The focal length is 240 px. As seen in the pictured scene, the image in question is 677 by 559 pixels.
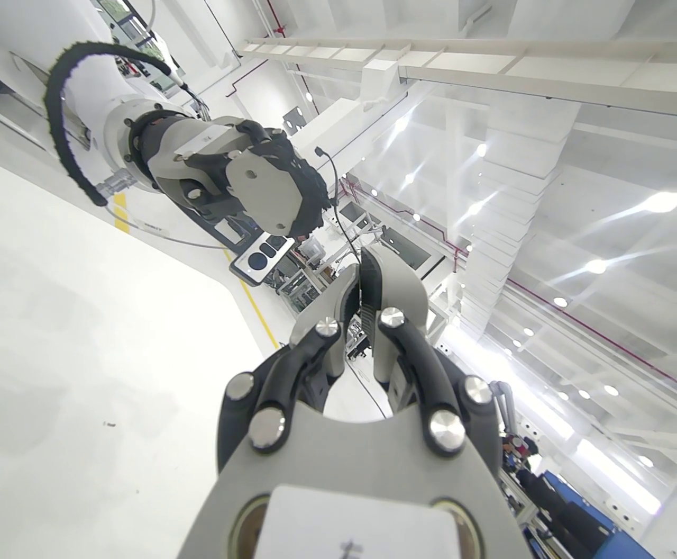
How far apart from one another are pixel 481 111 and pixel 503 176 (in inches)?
36.55

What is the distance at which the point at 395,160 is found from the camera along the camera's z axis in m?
5.351

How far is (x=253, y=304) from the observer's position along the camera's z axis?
2.956 metres

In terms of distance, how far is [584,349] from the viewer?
4537 millimetres

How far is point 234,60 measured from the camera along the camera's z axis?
18.658 feet

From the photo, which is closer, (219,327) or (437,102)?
(219,327)

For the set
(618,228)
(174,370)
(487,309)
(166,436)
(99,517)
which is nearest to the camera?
(99,517)

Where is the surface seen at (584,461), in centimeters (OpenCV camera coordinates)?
(457.5, 406.3, 476.2)

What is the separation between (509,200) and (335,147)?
2.940 m

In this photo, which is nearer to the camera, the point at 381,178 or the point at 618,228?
the point at 618,228

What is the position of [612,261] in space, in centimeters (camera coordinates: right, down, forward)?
(370.6, -0.1, 344.1)

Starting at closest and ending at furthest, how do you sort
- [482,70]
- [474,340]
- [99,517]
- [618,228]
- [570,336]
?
[99,517]
[482,70]
[618,228]
[570,336]
[474,340]

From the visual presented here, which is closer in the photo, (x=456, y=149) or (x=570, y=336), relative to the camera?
(x=456, y=149)

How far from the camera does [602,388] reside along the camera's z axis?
4.909m

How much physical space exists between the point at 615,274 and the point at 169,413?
17.098 feet

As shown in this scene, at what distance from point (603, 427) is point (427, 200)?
6.364 m

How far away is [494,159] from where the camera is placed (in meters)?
3.347

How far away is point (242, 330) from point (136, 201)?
2.680m

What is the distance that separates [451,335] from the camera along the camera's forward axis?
7.097 meters

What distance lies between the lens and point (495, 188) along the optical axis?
11.898ft

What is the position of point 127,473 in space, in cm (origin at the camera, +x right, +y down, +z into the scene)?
(-24.0, 22.1, 24.4)

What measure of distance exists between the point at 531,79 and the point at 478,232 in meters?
2.666

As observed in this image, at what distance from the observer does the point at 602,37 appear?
1966mm
